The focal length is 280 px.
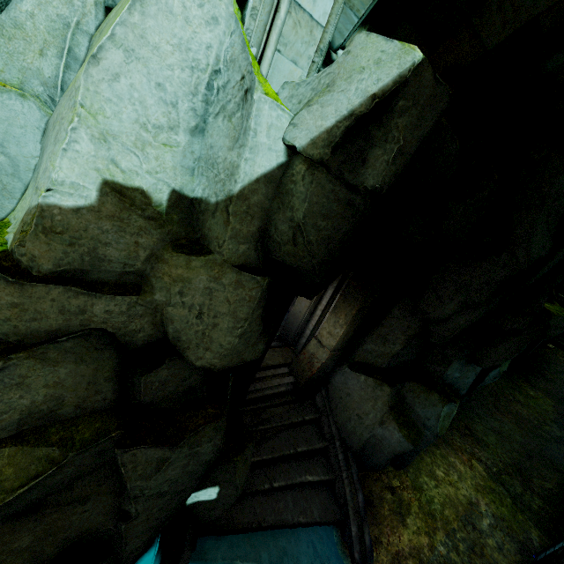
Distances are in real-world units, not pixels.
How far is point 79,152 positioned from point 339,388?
7416 millimetres

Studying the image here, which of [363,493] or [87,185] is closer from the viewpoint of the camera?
[87,185]

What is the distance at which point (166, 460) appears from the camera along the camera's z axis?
3.58m

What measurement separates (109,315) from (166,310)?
57cm

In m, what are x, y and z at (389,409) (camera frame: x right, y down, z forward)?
(2.65, 3.15, 6.97)

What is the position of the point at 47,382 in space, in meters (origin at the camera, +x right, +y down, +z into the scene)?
(-2.42, 1.03, 2.91)

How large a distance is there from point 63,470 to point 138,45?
4.23m

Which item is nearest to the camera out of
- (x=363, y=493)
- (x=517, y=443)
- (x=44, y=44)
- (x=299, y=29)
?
(x=299, y=29)

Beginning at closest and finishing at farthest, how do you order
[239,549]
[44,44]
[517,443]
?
1. [44,44]
2. [239,549]
3. [517,443]

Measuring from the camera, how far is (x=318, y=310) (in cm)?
794

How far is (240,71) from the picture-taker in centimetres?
264

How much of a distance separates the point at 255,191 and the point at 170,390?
2.83 meters

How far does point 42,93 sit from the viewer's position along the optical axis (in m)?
3.08

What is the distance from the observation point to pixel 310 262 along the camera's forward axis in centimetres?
315

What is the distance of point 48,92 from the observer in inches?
122

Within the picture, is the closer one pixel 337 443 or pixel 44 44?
pixel 44 44

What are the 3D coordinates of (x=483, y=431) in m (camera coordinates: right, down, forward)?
(7.59, 5.63, 10.63)

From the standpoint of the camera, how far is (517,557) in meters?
6.93

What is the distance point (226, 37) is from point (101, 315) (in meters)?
2.99

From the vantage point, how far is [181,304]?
3260 mm

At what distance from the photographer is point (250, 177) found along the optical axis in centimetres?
288

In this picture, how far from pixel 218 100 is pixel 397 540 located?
29.8ft

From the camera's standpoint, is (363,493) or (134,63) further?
(363,493)
